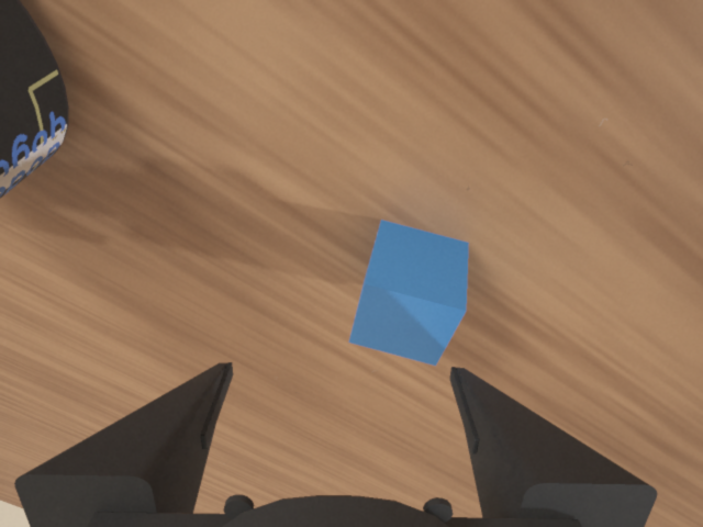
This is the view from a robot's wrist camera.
- Straight-line distance, the block at pixel x=412, y=293 to the spot at pixel x=369, y=42? (in inches)
- approximately 2.5 inches
- Straight-line distance, the spot at pixel x=506, y=195 to the spot at pixel x=408, y=42? (in inches)
- approximately 1.9 inches
- Straight-line distance, the spot at pixel x=197, y=101 to the spot at pixel x=209, y=166? (in inches)
- approximately 0.8 inches
- Straight-line distance, the spot at pixel x=430, y=168 to the spot at pixel x=129, y=206? (in inches)
- approximately 4.1 inches
- From the camera's point of view, which is nearer: the spot at pixel x=506, y=195 or the spot at pixel x=369, y=42?
- the spot at pixel x=369, y=42
- Distance of the spot at pixel x=408, y=42 from the lens? (in inches)
- approximately 4.3 inches
